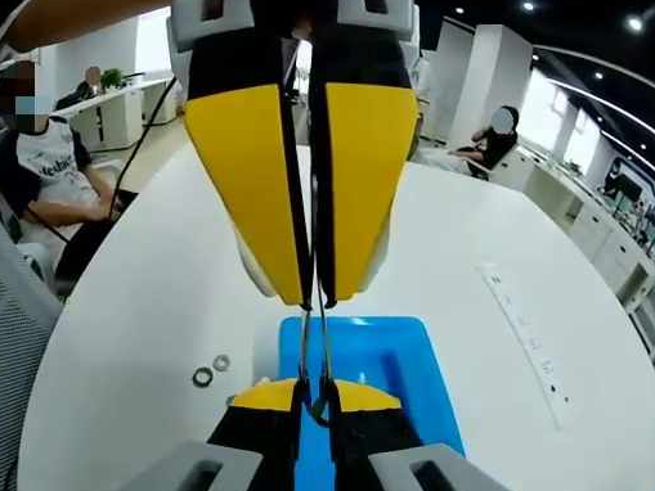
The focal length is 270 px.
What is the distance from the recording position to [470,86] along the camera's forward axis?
3.280 meters

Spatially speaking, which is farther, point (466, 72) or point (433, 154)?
point (466, 72)

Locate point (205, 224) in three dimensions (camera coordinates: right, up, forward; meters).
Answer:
(-0.174, 0.032, 0.360)

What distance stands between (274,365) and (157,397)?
0.110 metres

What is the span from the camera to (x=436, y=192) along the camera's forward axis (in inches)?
23.98

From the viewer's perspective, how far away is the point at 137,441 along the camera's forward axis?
0.424ft

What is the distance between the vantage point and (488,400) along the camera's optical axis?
21.2 cm

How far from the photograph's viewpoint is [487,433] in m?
0.181

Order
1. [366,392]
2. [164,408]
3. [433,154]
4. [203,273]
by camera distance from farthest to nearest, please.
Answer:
[433,154], [203,273], [164,408], [366,392]

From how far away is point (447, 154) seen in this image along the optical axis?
6.478 feet

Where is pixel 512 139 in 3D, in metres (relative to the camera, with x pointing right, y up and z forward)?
(1.500, 0.877, 1.706)

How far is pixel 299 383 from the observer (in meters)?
0.095

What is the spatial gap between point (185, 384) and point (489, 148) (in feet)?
7.723

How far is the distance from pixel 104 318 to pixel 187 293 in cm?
10.1

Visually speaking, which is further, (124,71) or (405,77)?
(124,71)

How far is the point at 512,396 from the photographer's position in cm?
21.5

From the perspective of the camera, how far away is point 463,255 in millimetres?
413

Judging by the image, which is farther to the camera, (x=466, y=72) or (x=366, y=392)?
(x=466, y=72)

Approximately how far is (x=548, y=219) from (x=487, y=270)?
24.88 inches

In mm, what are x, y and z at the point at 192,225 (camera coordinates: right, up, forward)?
(-191, 30, 352)

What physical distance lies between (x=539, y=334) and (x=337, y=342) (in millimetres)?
316

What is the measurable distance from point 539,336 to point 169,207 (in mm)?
600

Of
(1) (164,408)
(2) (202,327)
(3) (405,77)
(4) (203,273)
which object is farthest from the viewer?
(4) (203,273)
